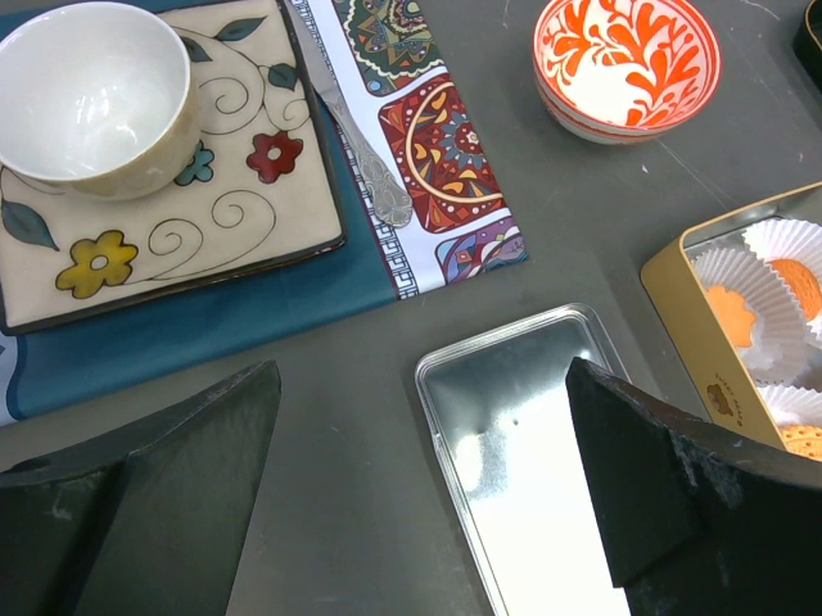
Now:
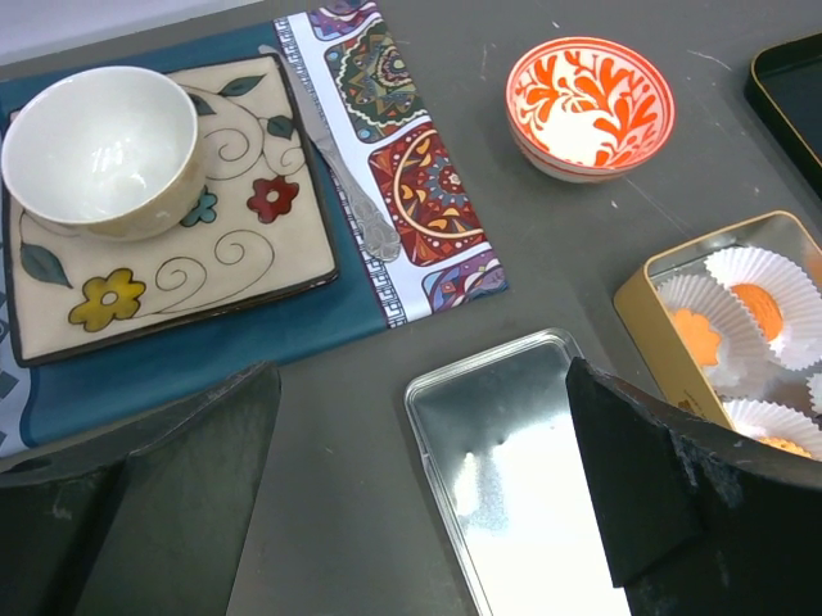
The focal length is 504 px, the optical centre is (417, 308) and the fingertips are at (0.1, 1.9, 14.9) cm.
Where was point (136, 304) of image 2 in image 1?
[128, 269]
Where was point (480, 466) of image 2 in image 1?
[494, 448]
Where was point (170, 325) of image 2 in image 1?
[164, 292]
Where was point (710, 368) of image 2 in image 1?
[744, 350]
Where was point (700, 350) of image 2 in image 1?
[735, 330]
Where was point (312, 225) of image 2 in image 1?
[317, 186]
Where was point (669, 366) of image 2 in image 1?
[700, 347]
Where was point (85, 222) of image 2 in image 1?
[69, 179]
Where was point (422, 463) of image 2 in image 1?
[432, 444]
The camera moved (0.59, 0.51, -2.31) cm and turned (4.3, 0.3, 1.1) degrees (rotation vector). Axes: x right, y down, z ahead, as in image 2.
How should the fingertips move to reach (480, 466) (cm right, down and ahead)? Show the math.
Match in image 1: (494, 448)
Lens distortion: small
With the camera's turn undone = (494, 448) rotated by (-4.3, -0.3, -1.1) degrees = (496, 488)
Shift in y = 488 - 466 = 22 px
Pixels from centre = 488 - 308 = 180 px
Depth = (focal length * move down - pixels from centre * move ahead) / shift = (504 * 0.51 - 180 * (-2.31)) / 22 = (257.04 - (-415.8)) / 22 = 672.84 / 22 = 30.6 cm
Right of the camera = (x - centre x) * depth / focal length = (480 - 417) * 30.6 / 504 = 3.8 cm
Down from the camera = (y - centre y) * depth / focal length = (466 - 308) * 30.6 / 504 = 9.6 cm
Offset = (right, down, depth) - fingertips = (3.8, 9.6, 30.6) - (0.1, 1.9, 14.9) = (3.7, 7.7, 15.7) cm
Between the fingers? no
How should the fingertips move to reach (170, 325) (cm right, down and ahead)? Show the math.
Match in image 1: (164, 292)
Lens distortion: small
With the camera's turn undone = (164, 292) rotated by (-4.3, -0.3, -1.1) degrees = (161, 335)
Shift in y = 335 - 325 = 10 px
Pixels from centre = 335 - 308 = 27 px
Depth = (focal length * move down - pixels from centre * move ahead) / shift = (504 * 0.51 - 27 * (-2.31)) / 10 = (257.04 - (-62.37)) / 10 = 319.41 / 10 = 31.9 cm
Right of the camera ~ -15.8 cm
Down from the camera ~ 1.1 cm
Offset = (right, down, depth) - fingertips = (-15.8, 1.1, 31.9) - (0.1, 1.9, 14.9) = (-15.9, -0.8, 17.0) cm
Between the fingers? no
